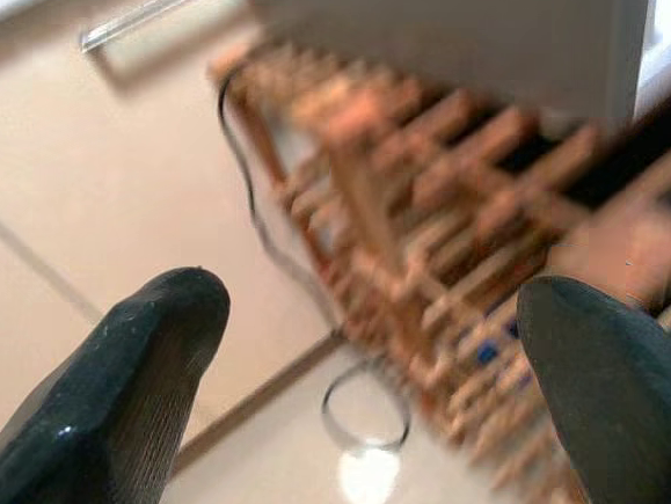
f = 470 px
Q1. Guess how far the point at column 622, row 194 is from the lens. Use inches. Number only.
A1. 9.3

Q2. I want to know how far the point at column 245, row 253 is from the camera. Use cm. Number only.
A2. 70.5

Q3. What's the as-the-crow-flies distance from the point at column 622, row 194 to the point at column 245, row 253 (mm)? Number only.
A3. 547

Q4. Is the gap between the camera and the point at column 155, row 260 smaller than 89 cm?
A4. yes

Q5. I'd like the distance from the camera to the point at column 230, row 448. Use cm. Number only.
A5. 87.4

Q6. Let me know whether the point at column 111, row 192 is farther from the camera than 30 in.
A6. no

